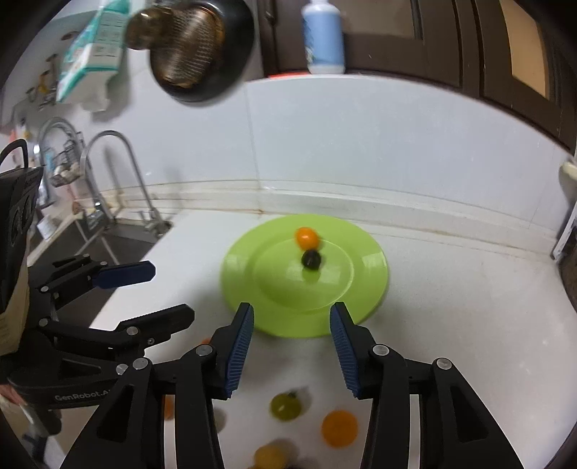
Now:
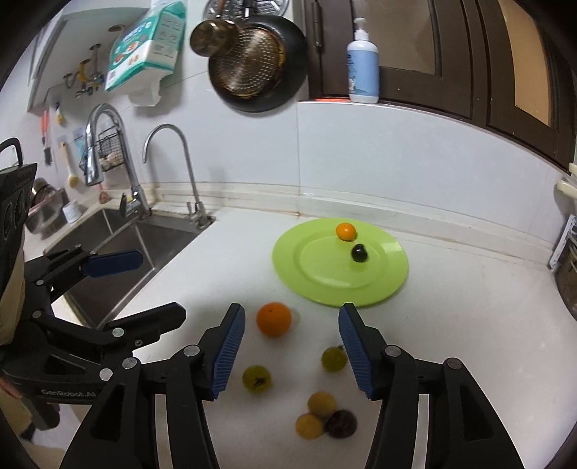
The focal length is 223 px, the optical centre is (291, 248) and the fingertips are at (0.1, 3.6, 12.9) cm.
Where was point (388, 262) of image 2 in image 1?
[364, 263]
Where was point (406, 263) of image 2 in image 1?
[386, 264]
